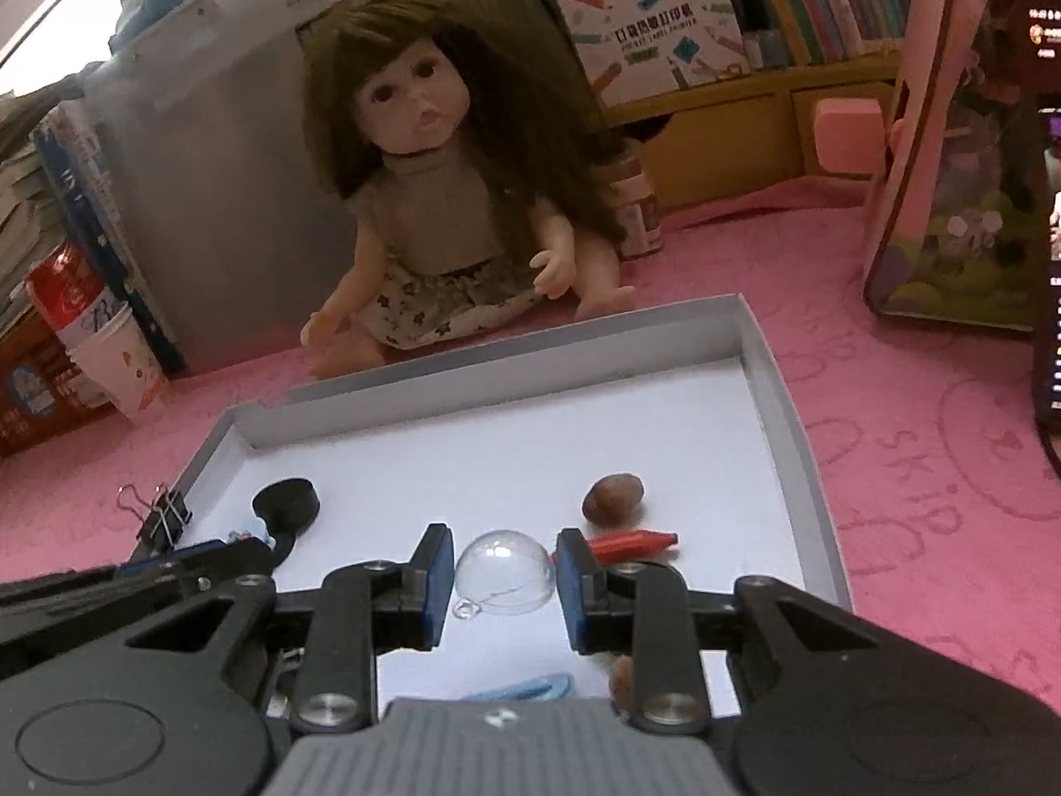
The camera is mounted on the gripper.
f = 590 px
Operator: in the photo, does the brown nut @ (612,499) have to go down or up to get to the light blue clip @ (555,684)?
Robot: down
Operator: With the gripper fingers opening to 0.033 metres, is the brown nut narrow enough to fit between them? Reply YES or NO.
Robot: YES.
